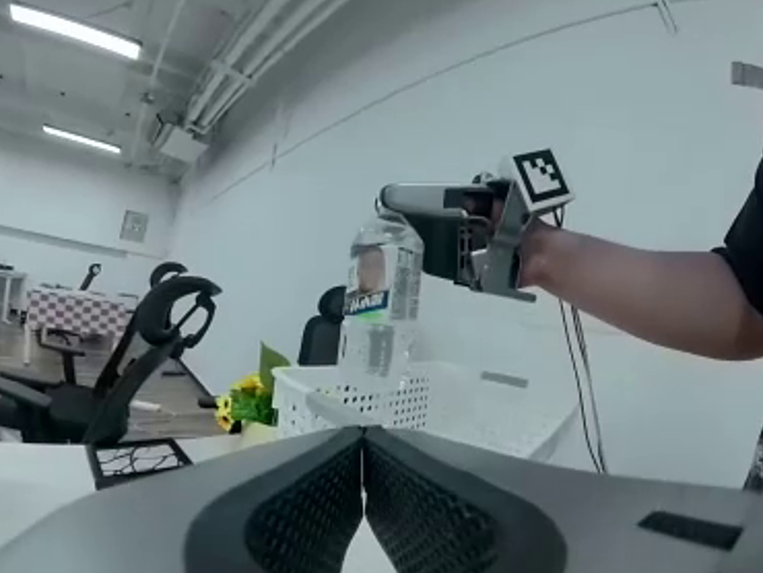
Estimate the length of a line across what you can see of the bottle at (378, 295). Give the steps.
Actual size ≈ 6.5 cm
Edge pixels: (348, 292), (418, 299)
Size in the image = √((418 − 348)² + (299 − 292)²) = 70 px
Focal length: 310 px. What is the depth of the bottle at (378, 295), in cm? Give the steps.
Distance = focal length × actual size / size in the image = 310 × 6.5 / 70 = 28.8 cm
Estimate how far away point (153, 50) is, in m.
2.755
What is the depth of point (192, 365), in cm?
320.7
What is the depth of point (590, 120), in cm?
79.9
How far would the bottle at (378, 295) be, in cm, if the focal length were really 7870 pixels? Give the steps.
Distance = focal length × actual size / size in the image = 7870 × 6.5 / 70 = 730.8 cm
